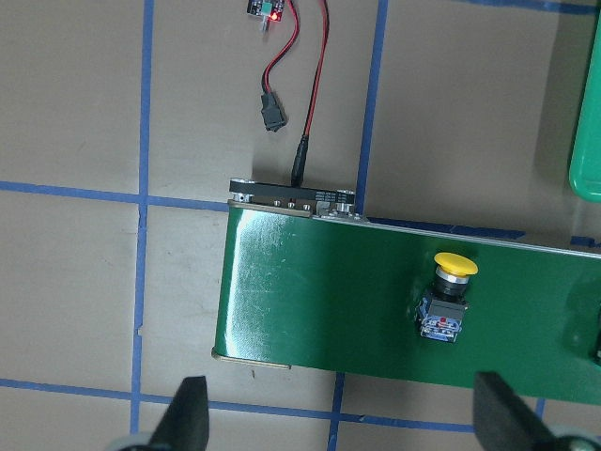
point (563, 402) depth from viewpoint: 0.512 meters
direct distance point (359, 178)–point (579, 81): 0.250 meters
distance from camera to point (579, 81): 0.454 meters
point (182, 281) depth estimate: 0.496 meters
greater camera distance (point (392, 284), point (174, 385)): point (174, 385)
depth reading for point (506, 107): 0.460 meters
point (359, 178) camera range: 0.473 meters
